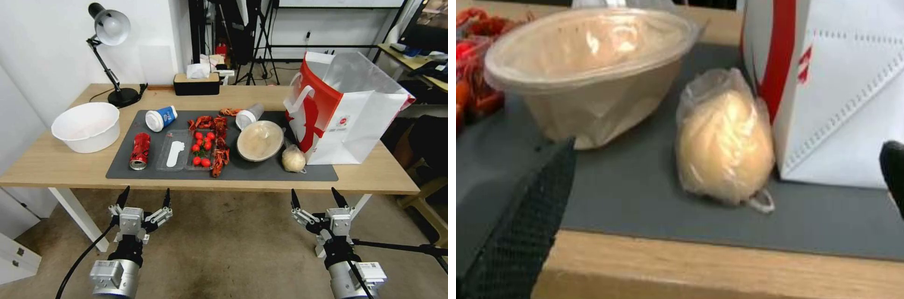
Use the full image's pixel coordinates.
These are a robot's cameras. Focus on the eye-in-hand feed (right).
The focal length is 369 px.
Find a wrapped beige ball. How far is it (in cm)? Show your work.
Position in the image: (725, 141)
Opposite edges: (675, 139), (772, 140)
Span in pixels = sqrt((772 - 675)^2 + (140 - 139)^2) = 97 px
Physical span: about 7.4 cm
Distance from the camera = focal length * physical span / span in pixels = 369 * 7.4 / 97 = 28.2 cm
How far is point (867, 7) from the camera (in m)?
0.255
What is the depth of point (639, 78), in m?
0.311
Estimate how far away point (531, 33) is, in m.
0.355
